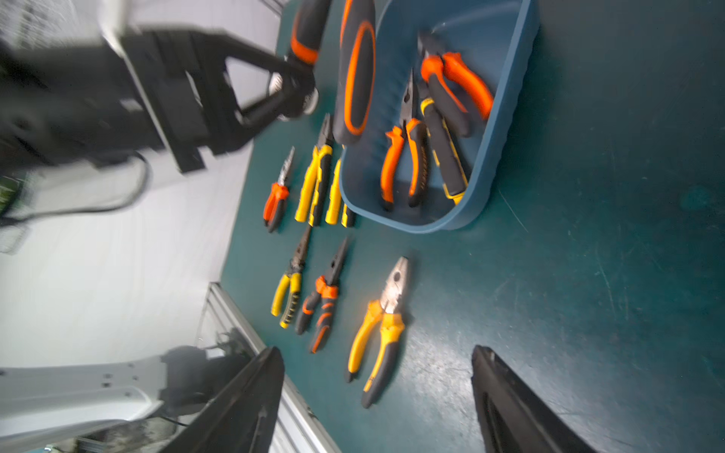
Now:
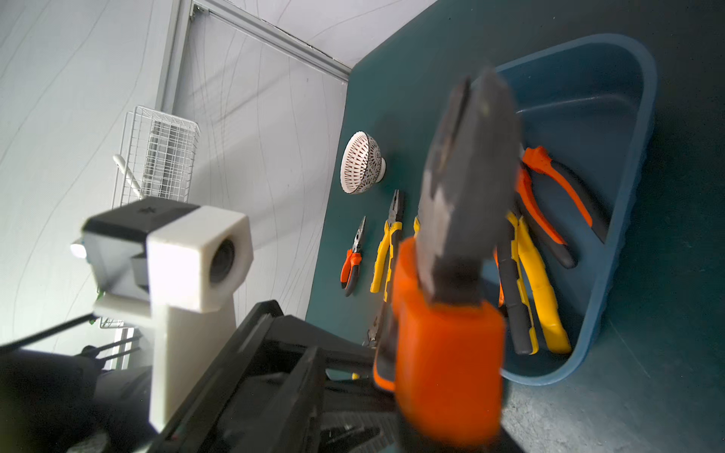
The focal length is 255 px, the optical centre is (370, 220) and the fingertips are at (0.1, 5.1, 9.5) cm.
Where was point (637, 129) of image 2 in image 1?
[518, 21]
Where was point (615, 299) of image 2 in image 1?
[503, 170]
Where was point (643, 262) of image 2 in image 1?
[524, 136]
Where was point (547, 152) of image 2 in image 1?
[461, 56]
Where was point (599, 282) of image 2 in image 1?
[485, 139]
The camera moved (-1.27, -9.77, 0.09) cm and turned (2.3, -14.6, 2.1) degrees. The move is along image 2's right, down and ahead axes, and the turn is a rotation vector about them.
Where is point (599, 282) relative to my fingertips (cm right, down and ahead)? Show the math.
In image 1: (485, 139)
Lens distortion: small
Corrected for the turn = (485, 139) rotated by (-2.3, 14.6, -2.1) degrees = (570, 132)
Shift in y = 132 - 282 = -150 px
Pixels from centre = 132 - 220 = -88 px
Depth = (focal length * move down - pixels from centre * move ahead) / shift = (255 * (-9.77) - (-88) * 0.09) / (-150) = (-2491.35 - (-7.92)) / (-150) = -2483.43 / (-150) = 16.6 cm
Right of the camera ~ 15.0 cm
Down from the camera ~ 3.8 cm
Offset = (right, down, depth) - fingertips = (15.0, 3.8, 16.6) - (0.1, 5.1, 9.5) = (14.9, -1.3, 7.1) cm
Would the fingertips close on that exact spot? no
